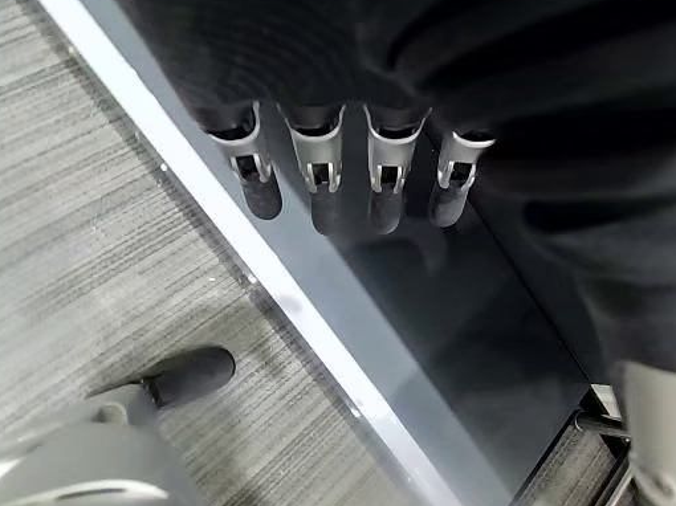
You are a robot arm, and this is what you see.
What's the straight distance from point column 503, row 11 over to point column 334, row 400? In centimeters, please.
roughly 58.3 cm

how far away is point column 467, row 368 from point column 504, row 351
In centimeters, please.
roughly 6.1 cm

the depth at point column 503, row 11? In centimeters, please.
roughly 5.2 cm

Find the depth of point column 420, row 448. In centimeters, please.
roughly 46.2 cm

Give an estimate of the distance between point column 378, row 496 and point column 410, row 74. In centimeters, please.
roughly 64.0 cm

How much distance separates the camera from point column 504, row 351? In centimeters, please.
roughly 52.0 cm

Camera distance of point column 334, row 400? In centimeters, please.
roughly 58.1 cm

